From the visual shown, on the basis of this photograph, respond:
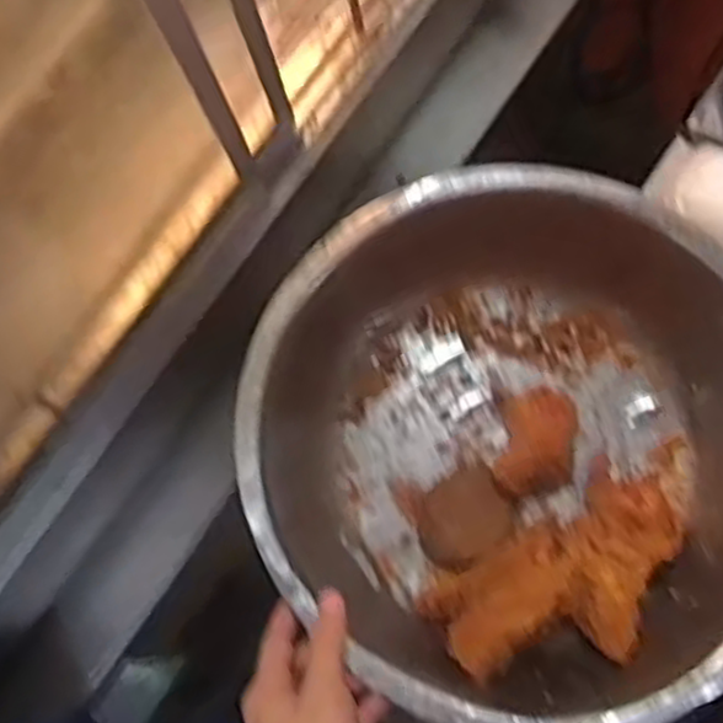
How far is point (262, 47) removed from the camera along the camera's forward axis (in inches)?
21.00

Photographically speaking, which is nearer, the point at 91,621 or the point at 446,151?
the point at 91,621

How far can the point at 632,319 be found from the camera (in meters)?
0.719

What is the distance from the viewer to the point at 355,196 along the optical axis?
0.841 m

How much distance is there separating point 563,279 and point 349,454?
0.226 meters

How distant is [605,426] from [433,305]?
170 millimetres

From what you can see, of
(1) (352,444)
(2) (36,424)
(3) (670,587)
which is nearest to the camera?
(2) (36,424)

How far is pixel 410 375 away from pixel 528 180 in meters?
0.196

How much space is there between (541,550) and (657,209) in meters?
0.257

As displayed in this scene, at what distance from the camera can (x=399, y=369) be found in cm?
75.0

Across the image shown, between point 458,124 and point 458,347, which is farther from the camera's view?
point 458,124

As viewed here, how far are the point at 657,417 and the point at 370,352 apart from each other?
234 millimetres

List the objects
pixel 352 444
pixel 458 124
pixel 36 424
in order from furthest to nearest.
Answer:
pixel 458 124 > pixel 352 444 > pixel 36 424

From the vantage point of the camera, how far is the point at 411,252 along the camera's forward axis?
76.5 centimetres

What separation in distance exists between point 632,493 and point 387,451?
7.52 inches

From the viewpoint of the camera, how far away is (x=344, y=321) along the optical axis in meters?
0.782

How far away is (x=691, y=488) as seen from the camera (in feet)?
2.266

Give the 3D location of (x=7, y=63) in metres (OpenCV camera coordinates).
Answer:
(-0.186, -0.157, 0.466)

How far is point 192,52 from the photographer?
0.448 meters

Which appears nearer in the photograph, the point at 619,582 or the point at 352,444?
the point at 619,582

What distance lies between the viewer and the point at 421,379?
749mm

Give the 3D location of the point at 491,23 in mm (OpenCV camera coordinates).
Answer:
(132, -343, 894)

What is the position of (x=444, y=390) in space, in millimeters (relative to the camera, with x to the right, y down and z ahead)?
(69, 23, 748)
